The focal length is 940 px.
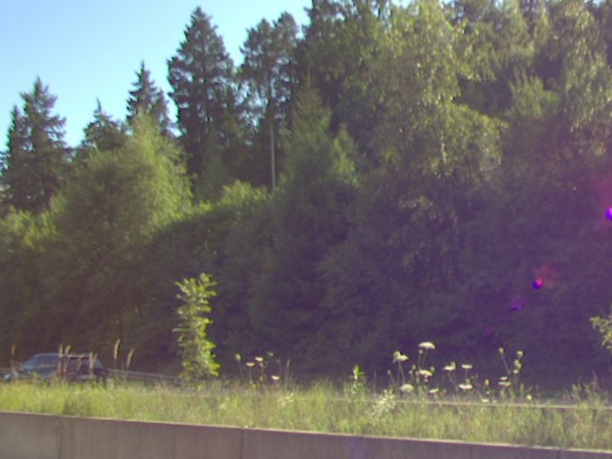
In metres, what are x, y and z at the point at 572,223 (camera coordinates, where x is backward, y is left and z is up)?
(-29.90, -8.66, 0.27)

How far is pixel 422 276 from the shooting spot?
37.7 meters

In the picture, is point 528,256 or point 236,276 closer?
point 528,256

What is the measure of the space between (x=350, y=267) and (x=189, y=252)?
14662mm

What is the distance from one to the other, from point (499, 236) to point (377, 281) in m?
6.22

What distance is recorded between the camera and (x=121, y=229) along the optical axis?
5366 centimetres

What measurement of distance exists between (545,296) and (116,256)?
28.0 meters

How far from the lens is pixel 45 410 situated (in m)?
12.0

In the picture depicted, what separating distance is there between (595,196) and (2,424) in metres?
22.9

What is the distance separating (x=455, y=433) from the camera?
23.7 ft

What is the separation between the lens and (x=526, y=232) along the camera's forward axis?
31236 millimetres

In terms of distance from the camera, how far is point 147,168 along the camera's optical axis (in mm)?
55003

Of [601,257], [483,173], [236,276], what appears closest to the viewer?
[601,257]

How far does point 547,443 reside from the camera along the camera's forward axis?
5.94 meters

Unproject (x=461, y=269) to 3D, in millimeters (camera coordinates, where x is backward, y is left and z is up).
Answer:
(-34652, -5799, -1396)

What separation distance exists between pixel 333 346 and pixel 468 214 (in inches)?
325

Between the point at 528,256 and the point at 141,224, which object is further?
the point at 141,224

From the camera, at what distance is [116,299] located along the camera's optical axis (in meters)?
54.7

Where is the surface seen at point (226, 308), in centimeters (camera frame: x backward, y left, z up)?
(-4723, 384, -384)

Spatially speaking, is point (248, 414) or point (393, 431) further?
point (248, 414)

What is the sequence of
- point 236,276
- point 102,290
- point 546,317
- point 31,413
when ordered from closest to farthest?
point 31,413
point 546,317
point 236,276
point 102,290

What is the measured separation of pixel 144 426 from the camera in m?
9.76

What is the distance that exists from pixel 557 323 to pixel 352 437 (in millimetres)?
26612
